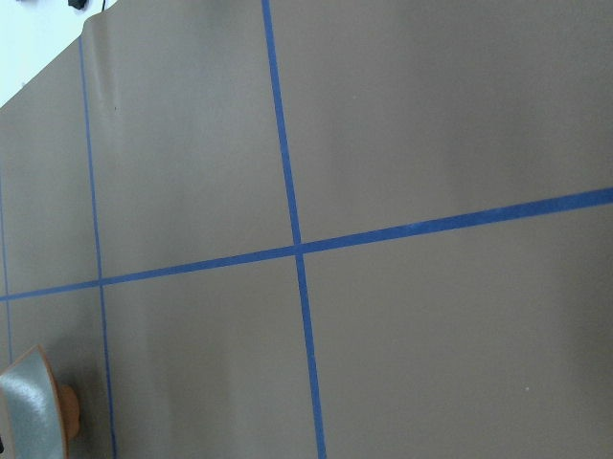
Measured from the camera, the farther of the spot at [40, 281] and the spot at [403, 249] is the spot at [40, 281].
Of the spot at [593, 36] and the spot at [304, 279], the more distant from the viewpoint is the spot at [304, 279].
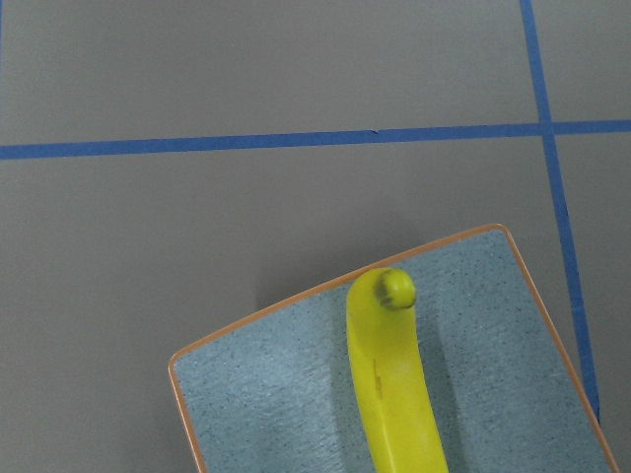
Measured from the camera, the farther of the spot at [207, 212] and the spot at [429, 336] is the spot at [207, 212].
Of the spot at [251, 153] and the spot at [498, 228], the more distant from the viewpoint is the spot at [251, 153].
